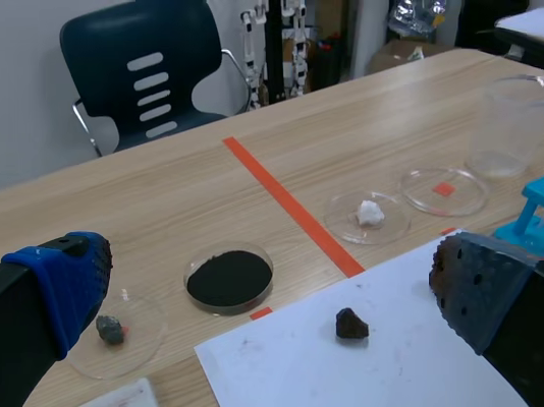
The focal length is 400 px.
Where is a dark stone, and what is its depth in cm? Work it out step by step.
Pixel: (349, 326)
Endpoints: (336, 323), (366, 323)
Size in the image = 366 - 336 = 30 px
Physical size ≈ 2.3 cm
Distance from the camera = focal length · physical size / size in the image = 400 · 2.3 / 30 = 30.7 cm
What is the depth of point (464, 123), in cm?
56.1
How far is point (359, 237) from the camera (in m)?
0.417
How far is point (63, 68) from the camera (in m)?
1.041
